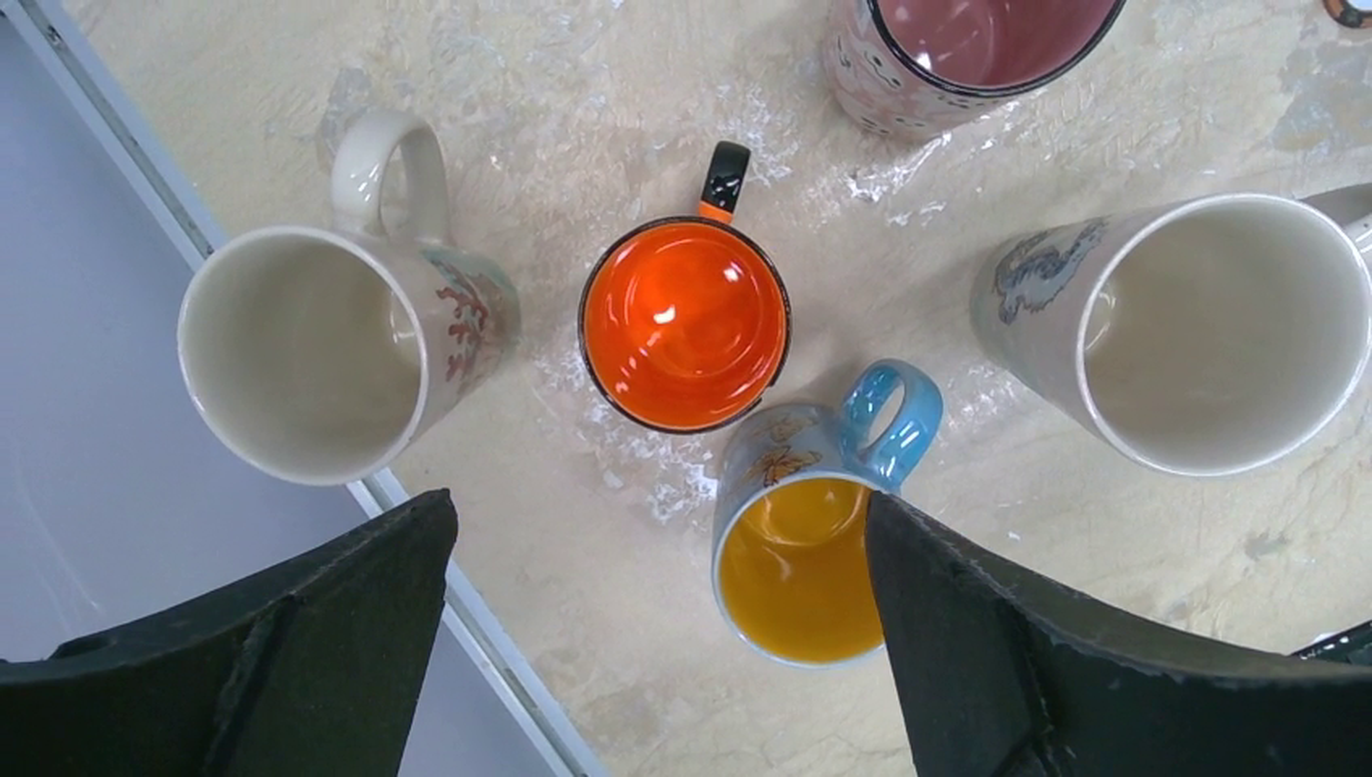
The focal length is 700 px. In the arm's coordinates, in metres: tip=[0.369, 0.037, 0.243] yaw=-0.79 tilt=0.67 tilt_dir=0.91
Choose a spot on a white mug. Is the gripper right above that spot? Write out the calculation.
White mug: at (350, 322)
Where the gripper would land: (719, 368)
Offset right in the image: about -0.180 m
Offset up in the image: about 0.022 m
Image right, in the arm's axes = (cos(yaw), sin(yaw)) = (cos(-0.79), sin(-0.79)) = (0.704, -0.710)
Image up, in the arm's axes = (-sin(yaw), cos(yaw)) = (0.710, 0.704)
Move = offset right * image right + offset up * image up = -0.180 * (0.704, -0.710) + 0.022 * (0.710, 0.704) = (-0.111, 0.143) m
Goal = tip + move = (0.369, 0.037) + (-0.111, 0.143) = (0.258, 0.180) m
Distance to move = sqrt((-0.111)^2 + 0.143^2) = 0.181 m
Lined up (within 0.02 m)? 0.181 >= 0.02, so no
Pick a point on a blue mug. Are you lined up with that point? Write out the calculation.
Blue mug: at (803, 476)
Where the gripper would land: (719, 368)
Offset right in the image: about 0.038 m
Offset up in the image: about -0.027 m
Image right, in the arm's axes = (cos(yaw), sin(yaw)) = (cos(-0.79), sin(-0.79)) = (0.704, -0.710)
Image up, in the arm's axes = (-sin(yaw), cos(yaw)) = (0.710, 0.704)
Move = offset right * image right + offset up * image up = 0.038 * (0.704, -0.710) + (-0.027) * (0.710, 0.704) = (0.008, -0.046) m
Goal = tip + move = (0.369, 0.037) + (0.008, -0.046) = (0.377, -0.009) m
Distance to move = sqrt(0.008^2 + (-0.046)^2) = 0.047 m
Lined up (within 0.02 m)? 0.047 >= 0.02, so no
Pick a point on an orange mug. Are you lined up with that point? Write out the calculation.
Orange mug: at (683, 322)
Where the gripper would land: (719, 368)
Offset right in the image: about -0.019 m
Offset up in the image: about 0.022 m
Image right, in the arm's axes = (cos(yaw), sin(yaw)) = (cos(-0.79), sin(-0.79)) = (0.704, -0.710)
Image up, in the arm's axes = (-sin(yaw), cos(yaw)) = (0.710, 0.704)
Move = offset right * image right + offset up * image up = -0.019 * (0.704, -0.710) + 0.022 * (0.710, 0.704) = (0.002, 0.029) m
Goal = tip + move = (0.369, 0.037) + (0.002, 0.029) = (0.371, 0.066) m
Distance to move = sqrt(0.002^2 + 0.029^2) = 0.029 m
Lined up (within 0.02 m)? 0.029 >= 0.02, so no
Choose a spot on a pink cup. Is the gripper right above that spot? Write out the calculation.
Pink cup: at (893, 49)
Where the gripper would land: (719, 368)
Offset right in the image: about 0.062 m
Offset up in the image: about 0.122 m
Image right, in the arm's axes = (cos(yaw), sin(yaw)) = (cos(-0.79), sin(-0.79)) = (0.704, -0.710)
Image up, in the arm's axes = (-sin(yaw), cos(yaw)) = (0.710, 0.704)
Move = offset right * image right + offset up * image up = 0.062 * (0.704, -0.710) + 0.122 * (0.710, 0.704) = (0.130, 0.042) m
Goal = tip + move = (0.369, 0.037) + (0.130, 0.042) = (0.499, 0.079) m
Distance to move = sqrt(0.130^2 + 0.042^2) = 0.137 m
Lined up (within 0.02 m)? 0.137 >= 0.02, so no
